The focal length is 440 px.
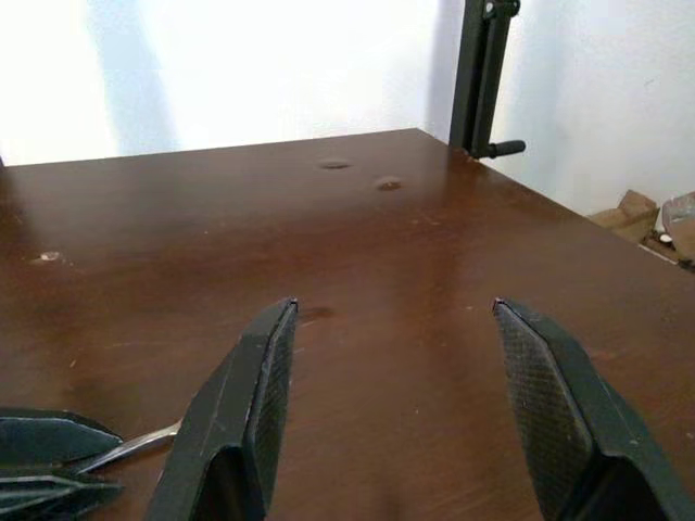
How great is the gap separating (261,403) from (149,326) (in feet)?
0.876

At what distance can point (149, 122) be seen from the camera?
72.1 cm

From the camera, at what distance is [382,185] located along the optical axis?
541mm

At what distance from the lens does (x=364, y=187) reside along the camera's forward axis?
528 mm

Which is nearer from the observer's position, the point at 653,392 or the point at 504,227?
the point at 653,392

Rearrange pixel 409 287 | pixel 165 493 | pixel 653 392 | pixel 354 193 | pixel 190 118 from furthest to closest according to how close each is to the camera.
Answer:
pixel 190 118 → pixel 354 193 → pixel 409 287 → pixel 653 392 → pixel 165 493

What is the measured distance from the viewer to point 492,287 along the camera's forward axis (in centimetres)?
35.4

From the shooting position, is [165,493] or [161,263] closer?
[165,493]

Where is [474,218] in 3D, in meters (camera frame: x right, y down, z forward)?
(0.131, -0.037, 0.459)

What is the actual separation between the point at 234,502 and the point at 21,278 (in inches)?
14.98

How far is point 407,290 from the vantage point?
349 mm

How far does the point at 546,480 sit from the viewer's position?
79 mm

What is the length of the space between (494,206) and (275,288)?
270mm

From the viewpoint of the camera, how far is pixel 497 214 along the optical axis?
0.470 m

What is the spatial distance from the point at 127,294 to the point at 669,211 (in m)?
1.336

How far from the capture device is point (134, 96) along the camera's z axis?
689 mm

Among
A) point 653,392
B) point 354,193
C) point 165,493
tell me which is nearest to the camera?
point 165,493

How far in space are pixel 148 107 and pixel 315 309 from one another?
1.822 feet

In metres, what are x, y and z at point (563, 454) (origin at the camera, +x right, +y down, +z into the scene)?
(0.036, 0.033, 0.074)

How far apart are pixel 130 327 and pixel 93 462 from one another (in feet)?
0.367

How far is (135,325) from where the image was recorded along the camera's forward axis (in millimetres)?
310

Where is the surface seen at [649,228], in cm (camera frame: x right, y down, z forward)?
(81.8, -7.1, 119.0)

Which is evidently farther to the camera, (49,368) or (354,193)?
(354,193)
